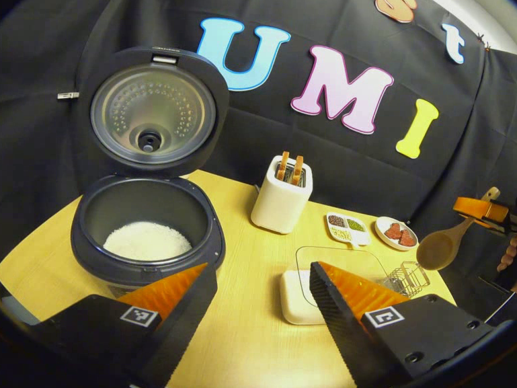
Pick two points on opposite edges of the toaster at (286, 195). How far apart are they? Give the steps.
Real size ≈ 12.5 cm
Endpoints: (260, 186), (306, 203)
Apparent size = √((306 - 260)² + (203 - 186)²) = 49 px
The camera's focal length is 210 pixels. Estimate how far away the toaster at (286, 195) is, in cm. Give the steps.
Depth = focal length × real size / apparent size = 210 × 12.5 / 49 = 53.6 cm
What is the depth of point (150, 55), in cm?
21.7
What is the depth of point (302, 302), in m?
0.32
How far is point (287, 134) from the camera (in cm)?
78.5
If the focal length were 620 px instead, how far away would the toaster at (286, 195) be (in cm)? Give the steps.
Depth = focal length × real size / apparent size = 620 × 12.5 / 49 = 158.2 cm
